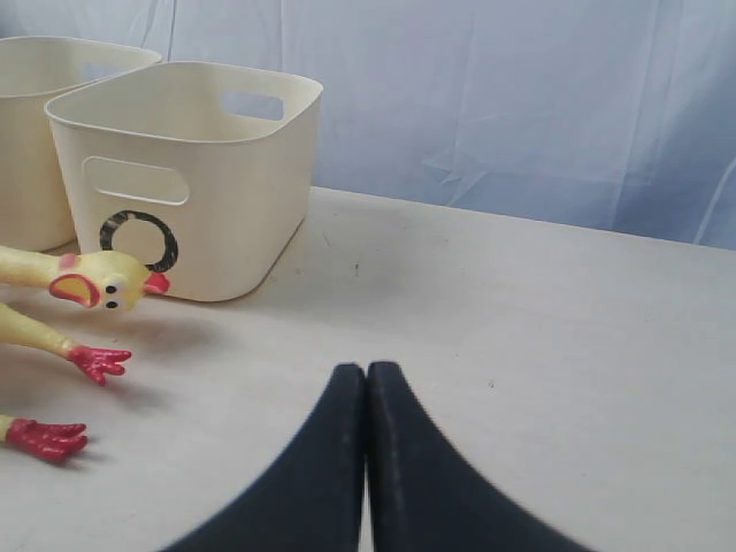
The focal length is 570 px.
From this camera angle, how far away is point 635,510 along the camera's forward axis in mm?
329

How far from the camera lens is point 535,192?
79.5cm

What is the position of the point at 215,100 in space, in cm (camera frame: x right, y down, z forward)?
(-16.6, -16.6, 62.6)

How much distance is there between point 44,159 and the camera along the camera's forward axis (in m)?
0.472

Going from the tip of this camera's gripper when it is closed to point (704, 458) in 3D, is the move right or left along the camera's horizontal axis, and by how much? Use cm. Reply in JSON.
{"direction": "right", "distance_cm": 21.9}

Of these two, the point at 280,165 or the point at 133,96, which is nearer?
the point at 280,165

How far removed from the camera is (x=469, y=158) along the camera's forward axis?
790 mm

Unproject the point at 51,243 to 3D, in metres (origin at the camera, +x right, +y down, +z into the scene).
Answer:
(-0.282, -0.008, 0.512)

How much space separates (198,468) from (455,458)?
28.7cm

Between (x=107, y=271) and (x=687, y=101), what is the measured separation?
679 millimetres

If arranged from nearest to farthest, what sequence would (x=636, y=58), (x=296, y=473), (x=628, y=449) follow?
(x=296, y=473)
(x=628, y=449)
(x=636, y=58)

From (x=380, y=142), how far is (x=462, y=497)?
759mm

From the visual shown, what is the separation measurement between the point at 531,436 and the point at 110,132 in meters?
0.349

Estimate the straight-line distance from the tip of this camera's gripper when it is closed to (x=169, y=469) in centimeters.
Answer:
25.2

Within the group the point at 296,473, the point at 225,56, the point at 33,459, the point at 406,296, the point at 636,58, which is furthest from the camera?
the point at 225,56

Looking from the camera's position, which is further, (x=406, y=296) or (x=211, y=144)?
(x=406, y=296)

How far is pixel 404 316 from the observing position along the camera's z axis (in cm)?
48.0

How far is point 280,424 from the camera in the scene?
14.25 inches

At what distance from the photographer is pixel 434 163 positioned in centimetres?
80.5

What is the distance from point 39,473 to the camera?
0.316 meters

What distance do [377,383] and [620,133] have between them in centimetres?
73.2

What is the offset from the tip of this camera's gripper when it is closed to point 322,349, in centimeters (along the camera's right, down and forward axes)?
(-3.3, 4.2, 31.2)

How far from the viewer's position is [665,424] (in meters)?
0.392

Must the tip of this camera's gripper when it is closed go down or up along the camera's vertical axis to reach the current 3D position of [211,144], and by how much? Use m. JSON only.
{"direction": "up", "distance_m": 0.106}

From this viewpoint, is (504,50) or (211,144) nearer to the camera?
(211,144)

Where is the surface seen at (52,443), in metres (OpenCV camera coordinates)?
(-0.178, 0.108, 0.324)

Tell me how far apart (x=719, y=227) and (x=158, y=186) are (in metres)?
0.721
